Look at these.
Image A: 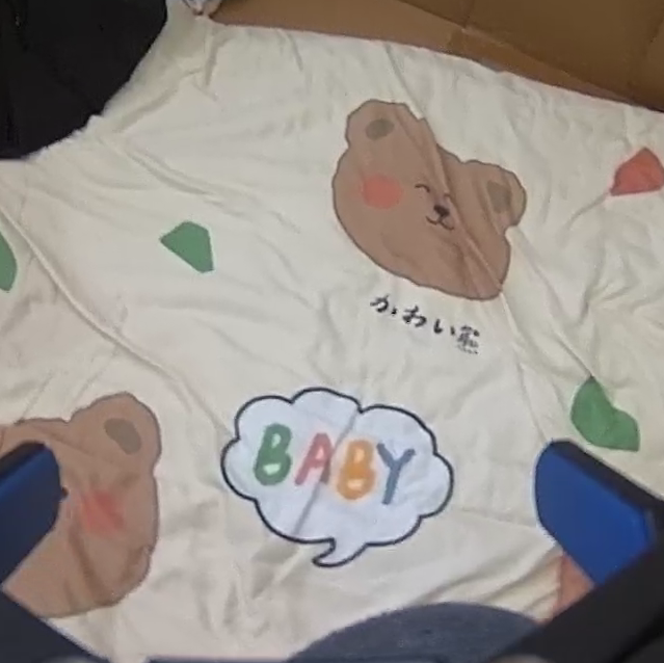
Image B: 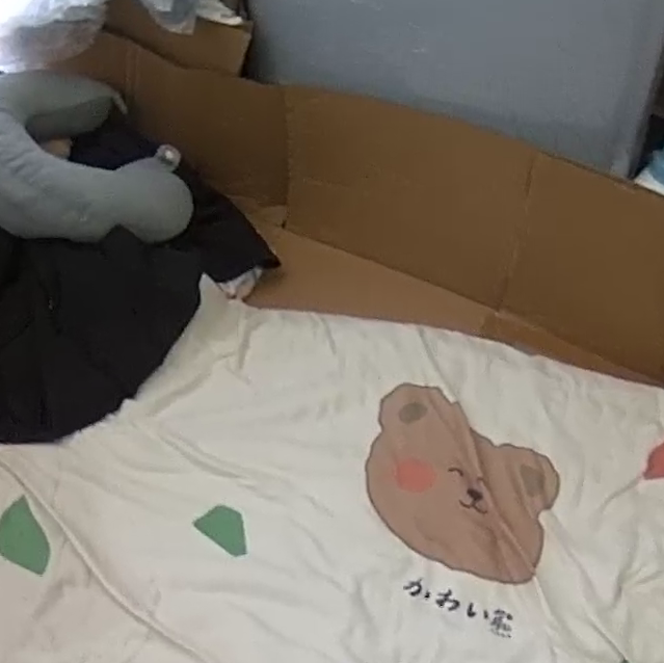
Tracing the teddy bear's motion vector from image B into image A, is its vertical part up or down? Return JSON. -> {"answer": "up"}
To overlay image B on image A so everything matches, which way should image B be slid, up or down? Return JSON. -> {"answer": "up"}
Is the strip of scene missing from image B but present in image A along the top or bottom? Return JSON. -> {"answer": "bottom"}
